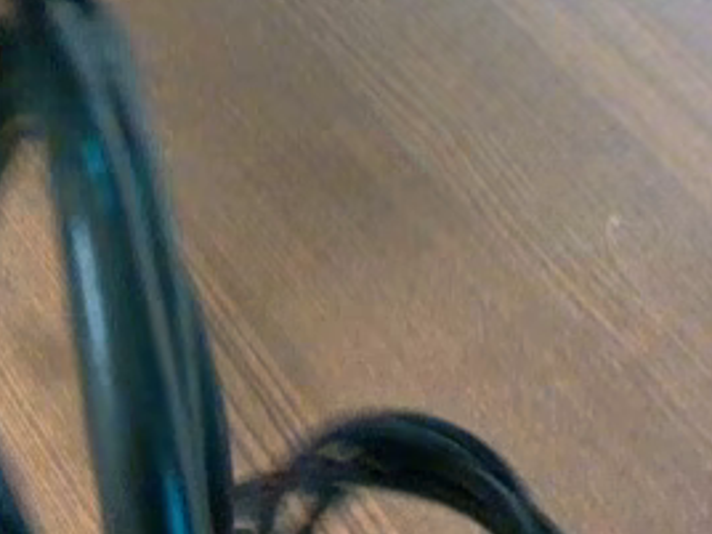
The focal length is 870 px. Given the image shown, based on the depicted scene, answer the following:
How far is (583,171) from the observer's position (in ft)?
1.57

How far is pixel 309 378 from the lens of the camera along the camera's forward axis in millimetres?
403

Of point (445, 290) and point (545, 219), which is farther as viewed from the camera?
point (545, 219)

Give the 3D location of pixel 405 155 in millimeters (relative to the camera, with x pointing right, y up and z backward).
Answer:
(24, 58, -461)

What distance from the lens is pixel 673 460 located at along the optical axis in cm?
42.5

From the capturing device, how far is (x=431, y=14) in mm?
503

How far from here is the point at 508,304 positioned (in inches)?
17.31

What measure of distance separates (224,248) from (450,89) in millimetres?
158

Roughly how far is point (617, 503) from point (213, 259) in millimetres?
215

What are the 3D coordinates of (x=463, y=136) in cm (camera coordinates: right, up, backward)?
(5.5, 6.9, -47.3)

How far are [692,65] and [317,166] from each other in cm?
23.0

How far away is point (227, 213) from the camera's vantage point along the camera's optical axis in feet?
1.40

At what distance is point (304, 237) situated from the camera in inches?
16.93

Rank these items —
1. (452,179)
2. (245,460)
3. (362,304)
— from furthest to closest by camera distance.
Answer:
(452,179) → (362,304) → (245,460)

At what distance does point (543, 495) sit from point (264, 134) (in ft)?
0.72

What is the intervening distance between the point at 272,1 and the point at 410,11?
79mm

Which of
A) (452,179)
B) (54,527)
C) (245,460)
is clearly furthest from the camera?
(452,179)

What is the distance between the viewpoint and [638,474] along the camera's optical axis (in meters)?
0.42

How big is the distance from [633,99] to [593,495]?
22.2cm

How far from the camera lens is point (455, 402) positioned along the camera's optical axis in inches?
16.28

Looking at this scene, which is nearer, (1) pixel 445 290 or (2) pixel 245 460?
(2) pixel 245 460

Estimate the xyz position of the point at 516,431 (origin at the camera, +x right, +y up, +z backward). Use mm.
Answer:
(72, -76, -414)

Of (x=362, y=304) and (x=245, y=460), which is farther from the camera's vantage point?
(x=362, y=304)
